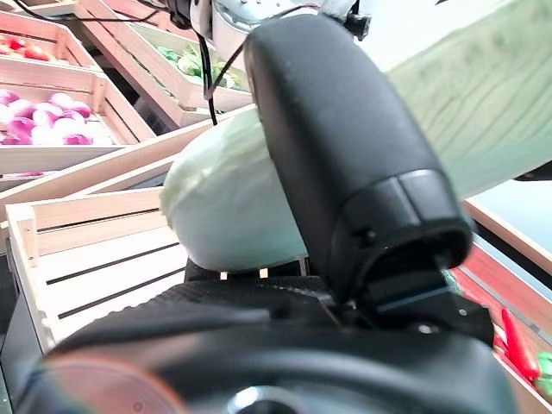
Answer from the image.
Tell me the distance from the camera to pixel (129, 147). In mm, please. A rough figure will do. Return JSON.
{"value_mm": 577}
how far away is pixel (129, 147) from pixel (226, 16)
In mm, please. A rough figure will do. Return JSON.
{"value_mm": 443}
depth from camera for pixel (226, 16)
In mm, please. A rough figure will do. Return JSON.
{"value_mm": 233}
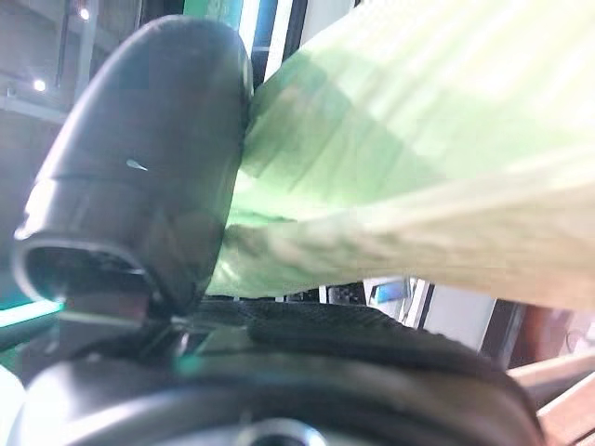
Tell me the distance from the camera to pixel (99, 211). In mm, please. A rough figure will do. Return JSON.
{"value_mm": 49}
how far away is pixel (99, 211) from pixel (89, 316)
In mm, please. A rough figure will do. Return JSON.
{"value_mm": 19}
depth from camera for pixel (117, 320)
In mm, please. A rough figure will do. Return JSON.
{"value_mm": 51}
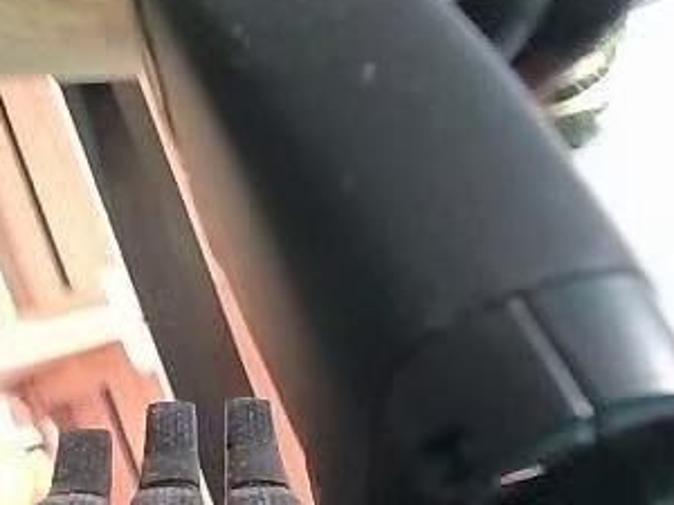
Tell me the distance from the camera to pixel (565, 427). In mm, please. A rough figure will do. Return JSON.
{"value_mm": 53}
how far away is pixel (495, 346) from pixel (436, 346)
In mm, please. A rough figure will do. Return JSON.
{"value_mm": 4}
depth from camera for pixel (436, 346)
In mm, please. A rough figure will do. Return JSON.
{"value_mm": 56}
